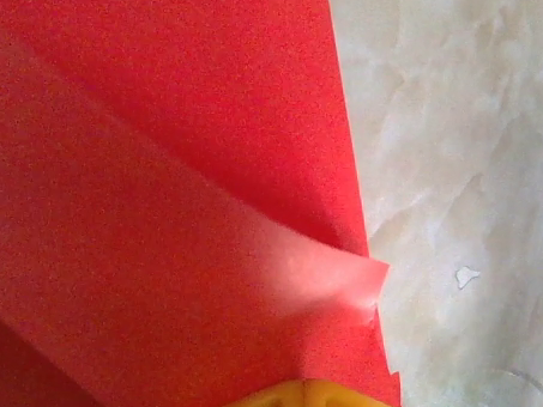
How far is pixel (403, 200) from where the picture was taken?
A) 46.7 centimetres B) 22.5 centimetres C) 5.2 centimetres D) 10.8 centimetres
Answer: D) 10.8 centimetres
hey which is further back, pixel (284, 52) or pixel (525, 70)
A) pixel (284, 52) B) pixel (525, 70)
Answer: B) pixel (525, 70)
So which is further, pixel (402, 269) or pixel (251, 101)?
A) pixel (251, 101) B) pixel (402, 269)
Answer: B) pixel (402, 269)
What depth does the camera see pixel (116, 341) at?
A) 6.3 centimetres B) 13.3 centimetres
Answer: A) 6.3 centimetres
